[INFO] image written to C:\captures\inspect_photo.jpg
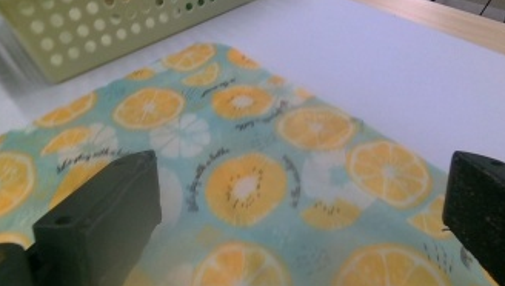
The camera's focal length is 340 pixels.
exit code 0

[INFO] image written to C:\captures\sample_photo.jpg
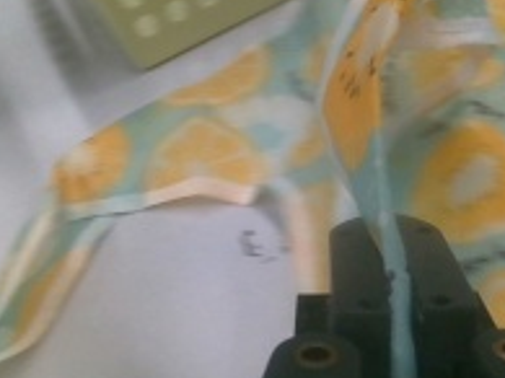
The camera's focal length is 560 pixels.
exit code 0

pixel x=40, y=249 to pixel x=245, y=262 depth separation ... 3.4 cm
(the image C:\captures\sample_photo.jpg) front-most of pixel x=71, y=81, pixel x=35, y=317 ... pixel x=35, y=317
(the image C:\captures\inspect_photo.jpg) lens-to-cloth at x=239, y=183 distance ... 19.9 cm
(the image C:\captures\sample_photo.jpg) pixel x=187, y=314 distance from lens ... 19.0 cm
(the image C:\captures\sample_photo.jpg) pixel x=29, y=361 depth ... 19.8 cm
